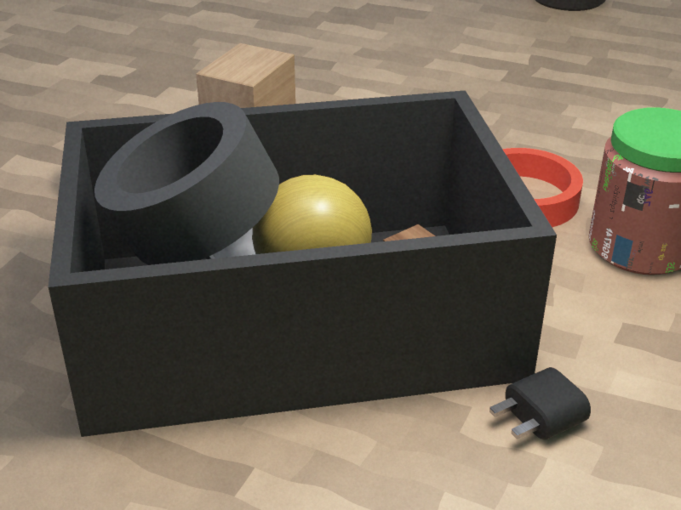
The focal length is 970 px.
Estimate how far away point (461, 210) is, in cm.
74.9
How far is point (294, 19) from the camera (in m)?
1.171
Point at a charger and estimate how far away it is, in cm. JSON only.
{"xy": [544, 405], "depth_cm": 60.5}
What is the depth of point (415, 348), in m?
0.620
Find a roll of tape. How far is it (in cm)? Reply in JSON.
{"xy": [195, 199], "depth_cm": 57.4}
